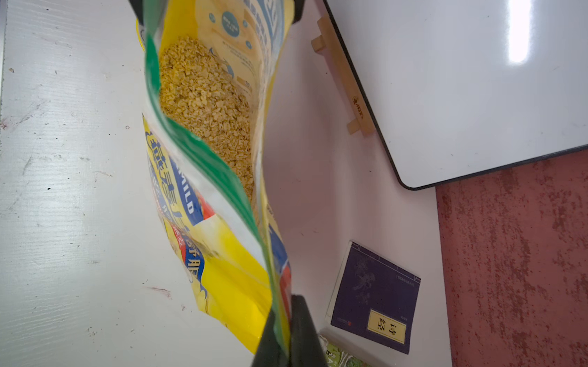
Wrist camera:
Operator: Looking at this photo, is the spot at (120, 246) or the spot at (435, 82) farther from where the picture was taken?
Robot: spot at (435, 82)
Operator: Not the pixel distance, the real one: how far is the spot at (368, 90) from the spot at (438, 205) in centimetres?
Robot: 32.6
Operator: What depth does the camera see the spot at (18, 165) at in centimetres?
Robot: 24.6
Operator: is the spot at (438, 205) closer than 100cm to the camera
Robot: Yes
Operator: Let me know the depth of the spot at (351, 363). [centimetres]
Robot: 38.0
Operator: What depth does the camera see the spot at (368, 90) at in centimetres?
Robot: 39.1
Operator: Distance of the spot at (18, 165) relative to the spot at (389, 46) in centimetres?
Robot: 49.2
